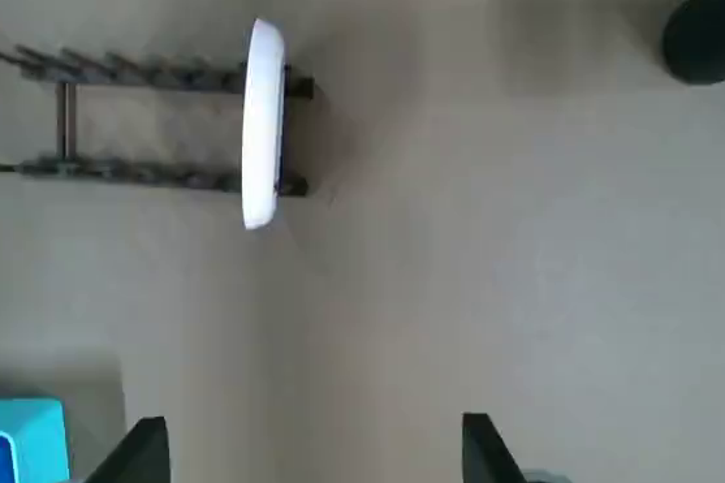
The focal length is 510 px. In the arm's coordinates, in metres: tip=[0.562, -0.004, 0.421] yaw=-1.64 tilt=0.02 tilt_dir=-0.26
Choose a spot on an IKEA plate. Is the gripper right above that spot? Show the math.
IKEA plate: at (264, 123)
Going straight down, the gripper lands at: (340, 253)
Gap right in the picture ≈ -0.052 m
Gap up in the picture ≈ 0.121 m
Picture right, in the arm's axes = (cos(yaw), sin(yaw)) = (cos(-1.64), sin(-1.64)) = (-0.069, -0.998)
Picture up, in the arm's axes = (-sin(yaw), cos(yaw)) = (0.998, -0.069)
Move = gap right × picture right + gap up × picture up = -0.052 × (-0.069, -0.998) + 0.121 × (0.998, -0.069) = (0.124, 0.044) m
Goal = tip + move = (0.562, -0.004) + (0.124, 0.044) = (0.686, 0.040) m
Distance to move = √(0.124² + 0.044²) = 0.132 m
Lined up (within 0.02 m)? 0.132 ≥ 0.02, so no
